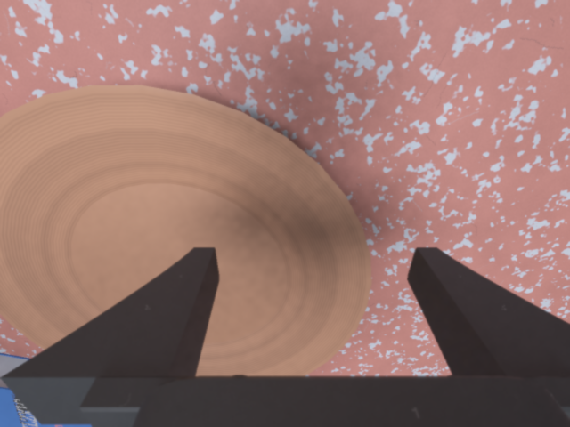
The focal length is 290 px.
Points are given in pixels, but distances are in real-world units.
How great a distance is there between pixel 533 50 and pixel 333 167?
0.332 ft

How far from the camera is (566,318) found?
219 mm

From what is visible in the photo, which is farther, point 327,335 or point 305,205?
point 327,335

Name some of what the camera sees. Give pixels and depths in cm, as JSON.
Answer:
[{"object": "plate", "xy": [162, 197], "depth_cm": 16.5}]

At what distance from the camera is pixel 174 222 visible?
17.4cm

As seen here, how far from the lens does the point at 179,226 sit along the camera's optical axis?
0.175m

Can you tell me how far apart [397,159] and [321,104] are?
51mm

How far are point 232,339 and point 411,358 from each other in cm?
15.2

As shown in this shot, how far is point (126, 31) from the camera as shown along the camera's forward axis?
0.417ft

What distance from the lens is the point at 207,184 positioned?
0.520 ft

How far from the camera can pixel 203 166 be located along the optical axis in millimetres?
149

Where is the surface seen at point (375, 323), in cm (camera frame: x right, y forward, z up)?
(7.0, 22.5, -8.5)

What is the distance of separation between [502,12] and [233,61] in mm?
117

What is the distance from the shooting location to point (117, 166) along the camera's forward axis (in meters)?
0.151

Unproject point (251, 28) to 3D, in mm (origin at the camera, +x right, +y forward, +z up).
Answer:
(-14, 126, 81)

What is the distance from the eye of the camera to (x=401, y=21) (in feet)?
0.408

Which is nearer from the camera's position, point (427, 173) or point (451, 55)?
point (451, 55)

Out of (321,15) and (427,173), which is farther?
(427,173)
